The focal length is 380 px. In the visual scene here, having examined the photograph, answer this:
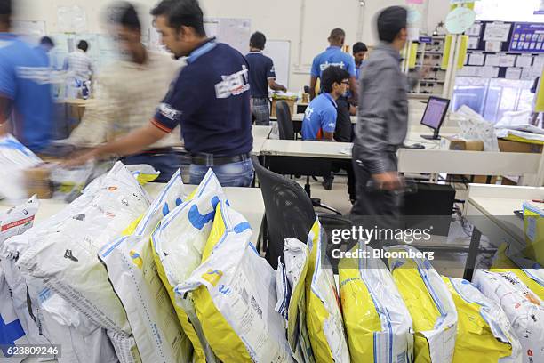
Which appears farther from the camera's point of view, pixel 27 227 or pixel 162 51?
pixel 162 51

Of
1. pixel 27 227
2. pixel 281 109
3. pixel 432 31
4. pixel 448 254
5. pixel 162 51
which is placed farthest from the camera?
pixel 432 31

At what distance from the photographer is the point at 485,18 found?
6383mm

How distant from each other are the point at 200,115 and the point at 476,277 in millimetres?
1140

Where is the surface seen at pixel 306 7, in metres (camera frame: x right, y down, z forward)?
(0.60, -3.02, 6.57)

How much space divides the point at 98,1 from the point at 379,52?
6.77m

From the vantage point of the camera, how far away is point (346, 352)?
0.68 meters

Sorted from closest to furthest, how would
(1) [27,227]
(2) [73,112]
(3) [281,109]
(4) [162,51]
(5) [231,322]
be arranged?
(5) [231,322]
(1) [27,227]
(4) [162,51]
(3) [281,109]
(2) [73,112]

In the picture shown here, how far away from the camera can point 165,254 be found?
2.23 feet

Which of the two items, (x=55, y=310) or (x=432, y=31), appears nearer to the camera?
(x=55, y=310)

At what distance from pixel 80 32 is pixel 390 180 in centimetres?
716

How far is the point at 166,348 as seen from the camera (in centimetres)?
69

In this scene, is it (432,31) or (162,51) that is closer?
(162,51)

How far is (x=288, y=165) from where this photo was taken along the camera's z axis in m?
2.96

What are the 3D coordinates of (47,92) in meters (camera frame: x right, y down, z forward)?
(-0.96, -0.38, 1.62)

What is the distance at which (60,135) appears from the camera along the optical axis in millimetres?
1892

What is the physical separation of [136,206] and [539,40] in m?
7.70

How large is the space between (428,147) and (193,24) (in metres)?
2.26

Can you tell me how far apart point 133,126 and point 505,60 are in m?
7.00

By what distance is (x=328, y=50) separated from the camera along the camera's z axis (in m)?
4.34

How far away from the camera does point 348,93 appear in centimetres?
432

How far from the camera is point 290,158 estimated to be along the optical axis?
9.56ft

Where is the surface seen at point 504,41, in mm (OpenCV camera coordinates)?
(3968, -2390, 6453)
